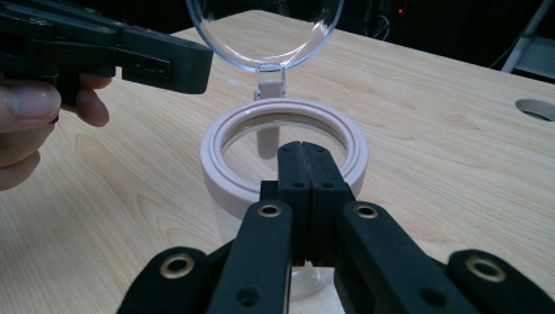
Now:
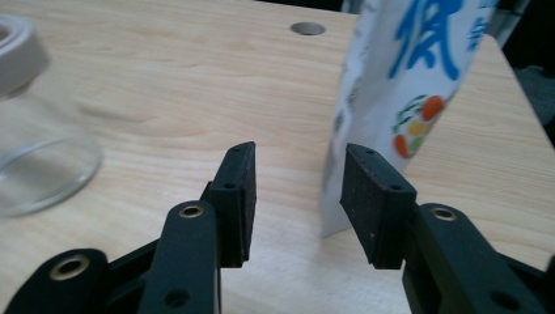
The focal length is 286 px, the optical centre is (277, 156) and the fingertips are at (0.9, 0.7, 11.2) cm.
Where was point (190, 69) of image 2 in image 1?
[407, 144]
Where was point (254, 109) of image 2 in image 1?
[504, 222]
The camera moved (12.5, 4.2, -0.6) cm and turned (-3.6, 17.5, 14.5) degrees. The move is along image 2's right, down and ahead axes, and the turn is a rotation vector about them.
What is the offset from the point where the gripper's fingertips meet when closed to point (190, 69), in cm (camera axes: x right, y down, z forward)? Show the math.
In image 1: (407, 144)
Lens distortion: small
With the camera's turn undone = (407, 144) rotated by (3.6, -17.5, -14.5) degrees = (305, 108)
Disparity in x = 305 - 190 = 115 px
Pixels from centre = 305 - 277 = 28 px
Depth = (focal length * move right - pixels from centre * move ahead) / disparity = (286 * 12.5 - 28 * (-0.6)) / 115 = (3575 - (-16.8)) / 115 = 3591.8 / 115 = 31.2 cm
Right of the camera = (x - centre x) * depth / focal length = (190 - 277) * 31.2 / 286 = -9.5 cm
Down from the camera = (y - centre y) * depth / focal length = (69 - 156) * 31.2 / 286 = -9.5 cm
From the fingertips = (right, down, depth) - fingertips = (-9.5, -9.5, 31.2) - (0.9, 0.7, 11.2) = (-10.4, -10.2, 20.0) cm
Is that point where the fingertips would close? no
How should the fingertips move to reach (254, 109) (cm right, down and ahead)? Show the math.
In image 1: (504, 222)
Lens distortion: small
With the camera's turn undone = (504, 222) rotated by (3.6, -17.5, -14.5) degrees = (391, 155)
Disparity in x = 391 - 254 = 137 px
Pixels from centre = 391 - 277 = 114 px
Depth = (focal length * move right - pixels from centre * move ahead) / disparity = (286 * 12.5 - 114 * (-0.6)) / 137 = (3575 - (-68.4)) / 137 = 3643.4 / 137 = 26.6 cm
Right of the camera = (x - centre x) * depth / focal length = (254 - 277) * 26.6 / 286 = -2.1 cm
Down from the camera = (y - centre y) * depth / focal length = (109 - 156) * 26.6 / 286 = -4.4 cm
From the fingertips = (right, down, depth) - fingertips = (-2.1, -4.4, 26.6) - (0.9, 0.7, 11.2) = (-3.0, -5.1, 15.4) cm
Is that point where the fingertips would close? no
